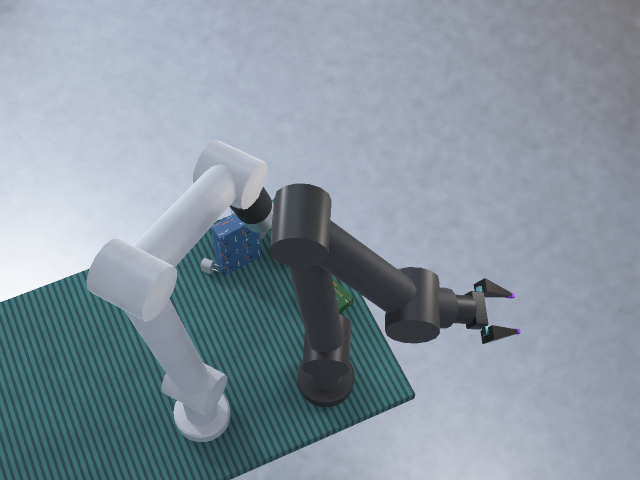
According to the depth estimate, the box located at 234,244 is 7.1 ft from the camera.
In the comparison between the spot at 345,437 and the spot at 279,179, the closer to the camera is the spot at 345,437.
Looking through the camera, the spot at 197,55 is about 11.9 ft away.
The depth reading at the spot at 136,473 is 6.6 ft.
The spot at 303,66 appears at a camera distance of 11.9 ft.
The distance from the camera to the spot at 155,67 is 11.8 ft.
